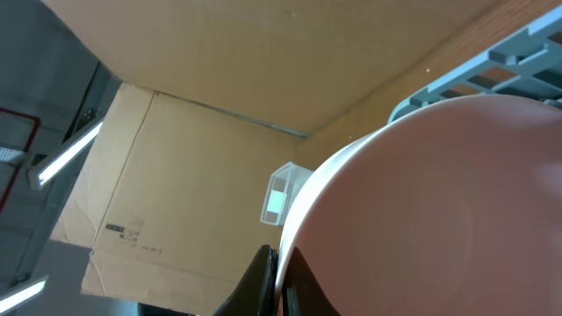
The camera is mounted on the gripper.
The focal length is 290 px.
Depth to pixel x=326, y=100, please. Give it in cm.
76 cm
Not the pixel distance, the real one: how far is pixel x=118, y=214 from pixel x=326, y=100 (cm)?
87 cm
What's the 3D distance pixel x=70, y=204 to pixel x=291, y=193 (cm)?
84 cm
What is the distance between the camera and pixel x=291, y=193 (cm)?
81 cm
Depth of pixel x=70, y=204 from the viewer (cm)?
104 cm
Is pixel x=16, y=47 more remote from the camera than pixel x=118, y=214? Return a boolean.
True
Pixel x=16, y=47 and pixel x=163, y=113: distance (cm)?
236 cm
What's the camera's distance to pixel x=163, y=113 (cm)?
114 cm
